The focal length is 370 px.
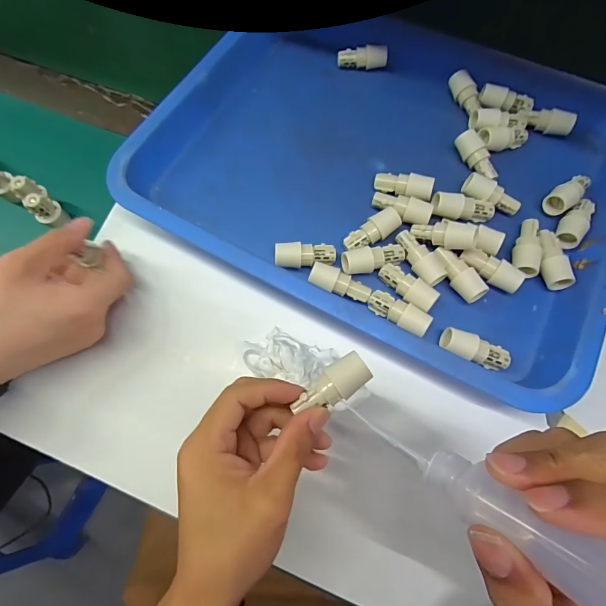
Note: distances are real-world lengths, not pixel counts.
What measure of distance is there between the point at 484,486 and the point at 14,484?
0.656 meters

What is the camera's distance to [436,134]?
1.246 ft

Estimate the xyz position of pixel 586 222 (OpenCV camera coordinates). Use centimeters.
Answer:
(25.4, -7.2, 32.9)

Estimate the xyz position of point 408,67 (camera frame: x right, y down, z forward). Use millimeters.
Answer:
(117, -263, 410)

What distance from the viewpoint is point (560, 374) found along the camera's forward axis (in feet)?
0.894

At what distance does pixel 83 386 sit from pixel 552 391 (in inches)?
15.04

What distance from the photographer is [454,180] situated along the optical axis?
36.0cm

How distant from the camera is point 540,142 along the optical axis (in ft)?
1.268

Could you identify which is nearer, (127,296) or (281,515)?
(281,515)

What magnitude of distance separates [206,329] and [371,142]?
0.254 metres

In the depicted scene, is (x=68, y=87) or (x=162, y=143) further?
(x=68, y=87)

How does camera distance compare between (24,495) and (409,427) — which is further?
(24,495)

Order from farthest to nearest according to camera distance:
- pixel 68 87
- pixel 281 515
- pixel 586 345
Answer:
pixel 68 87
pixel 586 345
pixel 281 515

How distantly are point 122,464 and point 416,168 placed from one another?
15.12 inches

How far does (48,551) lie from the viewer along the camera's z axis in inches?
33.59

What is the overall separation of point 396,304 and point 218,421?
0.575 feet

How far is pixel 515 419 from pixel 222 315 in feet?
0.882

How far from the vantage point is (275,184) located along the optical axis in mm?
380

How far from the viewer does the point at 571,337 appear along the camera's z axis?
287 mm

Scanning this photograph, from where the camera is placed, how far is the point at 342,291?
0.313 m

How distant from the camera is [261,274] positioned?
30.0 centimetres

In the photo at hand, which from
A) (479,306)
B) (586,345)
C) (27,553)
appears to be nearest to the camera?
(586,345)

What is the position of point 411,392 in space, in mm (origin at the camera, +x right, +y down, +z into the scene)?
(93, 77, 314)
